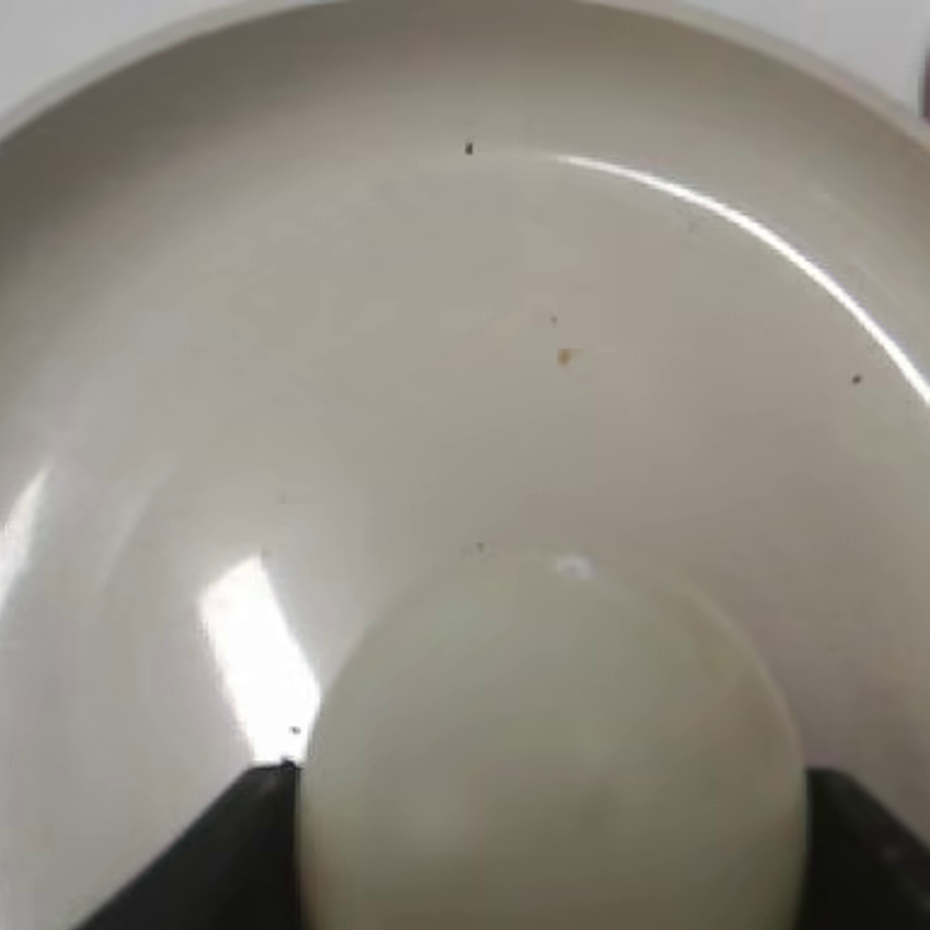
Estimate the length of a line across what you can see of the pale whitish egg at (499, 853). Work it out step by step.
Real span ≈ 4.5 cm
Opposite edges: (301, 853), (802, 853)
Apparent span = 802 - 301 = 501 px
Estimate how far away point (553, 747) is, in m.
0.098
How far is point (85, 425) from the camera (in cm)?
17.4
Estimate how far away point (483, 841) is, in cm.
9.7
